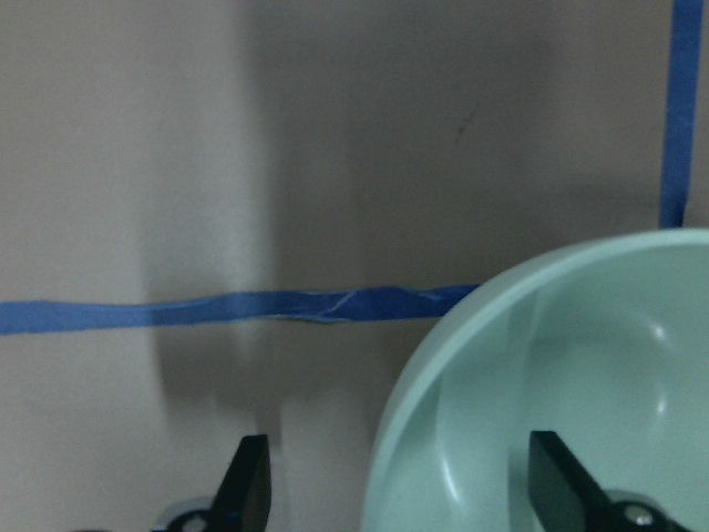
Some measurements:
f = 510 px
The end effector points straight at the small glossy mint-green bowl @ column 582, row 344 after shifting 5.8 centimetres right and 3.4 centimetres up.
